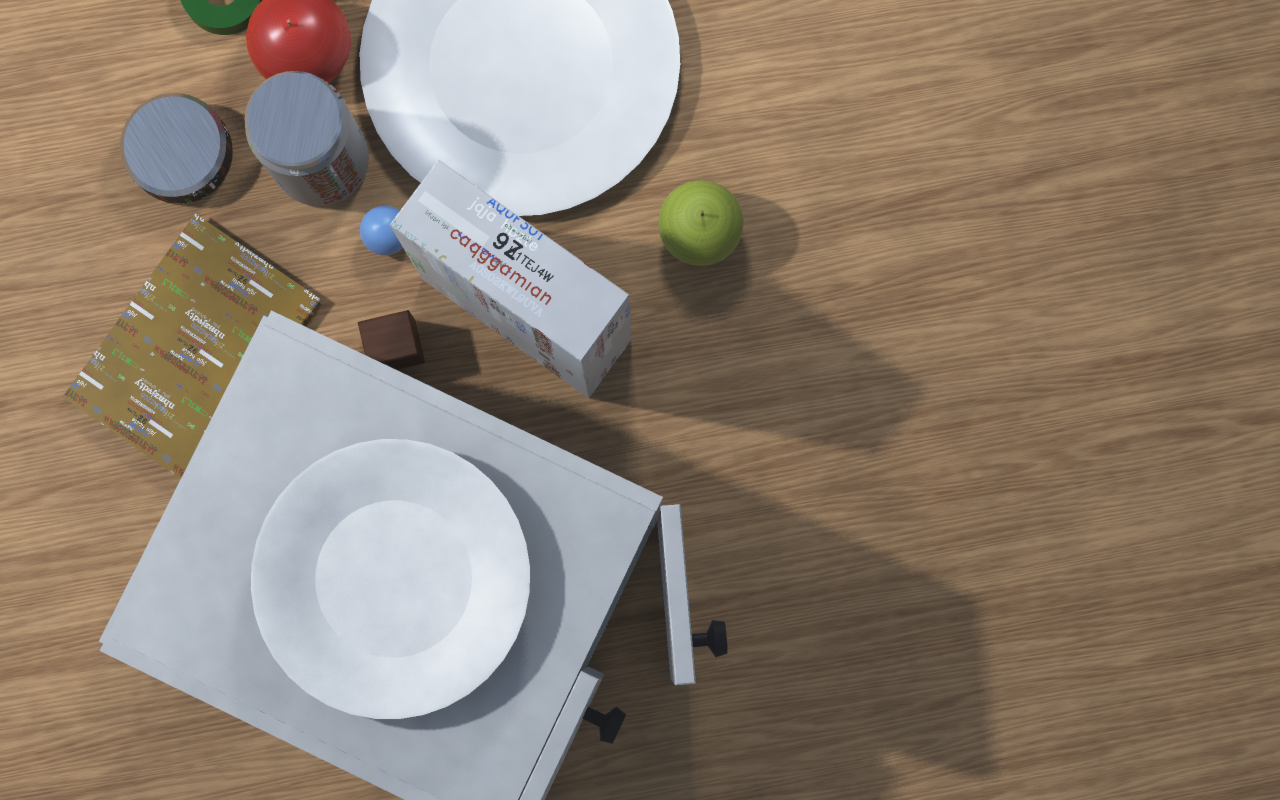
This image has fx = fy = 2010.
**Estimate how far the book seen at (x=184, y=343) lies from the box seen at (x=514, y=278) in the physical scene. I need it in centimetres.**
Roughly 34 cm.

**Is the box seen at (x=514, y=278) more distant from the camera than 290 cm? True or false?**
false

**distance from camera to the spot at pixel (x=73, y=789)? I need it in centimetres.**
Maybe 158 cm.

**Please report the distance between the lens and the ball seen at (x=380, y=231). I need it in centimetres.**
159 cm or so.

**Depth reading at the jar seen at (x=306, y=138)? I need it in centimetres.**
150 cm from the camera.

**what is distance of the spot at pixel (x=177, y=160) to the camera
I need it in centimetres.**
Roughly 160 cm from the viewpoint.

